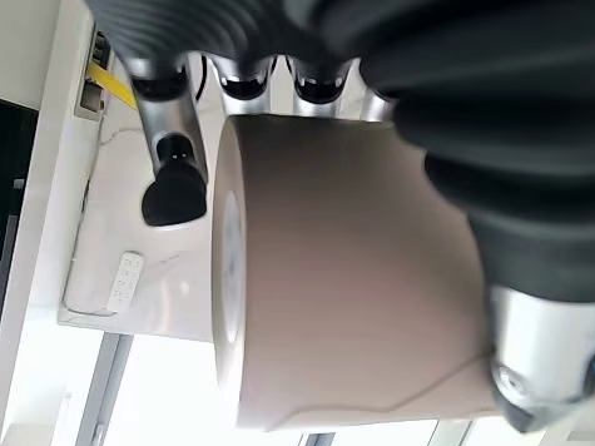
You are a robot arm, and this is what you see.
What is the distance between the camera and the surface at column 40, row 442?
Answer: 40.9 in
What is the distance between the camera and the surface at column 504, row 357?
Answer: 3.4 in
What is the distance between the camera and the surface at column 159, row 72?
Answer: 4.1 in
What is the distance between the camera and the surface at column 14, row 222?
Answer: 28.7 in
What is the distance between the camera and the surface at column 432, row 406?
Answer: 3.9 in
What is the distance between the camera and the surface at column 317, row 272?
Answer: 3.3 in
